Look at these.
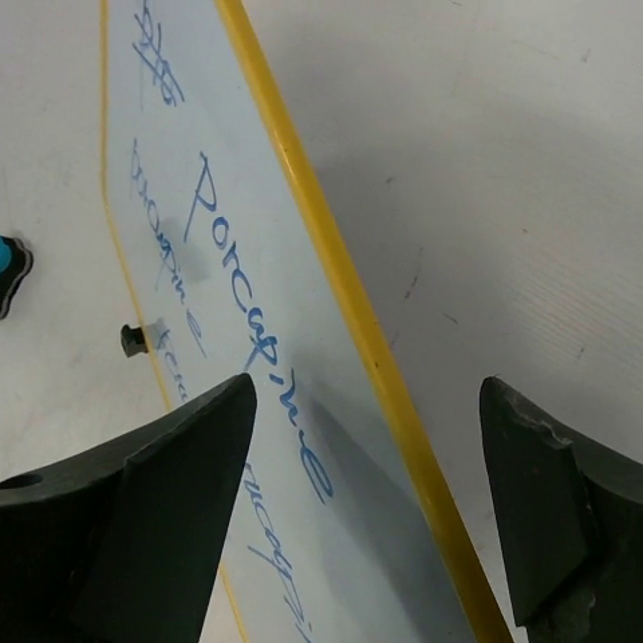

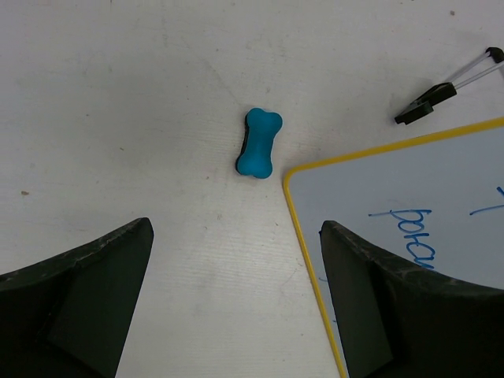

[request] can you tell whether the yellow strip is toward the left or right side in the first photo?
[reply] right
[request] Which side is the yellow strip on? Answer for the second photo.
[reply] right
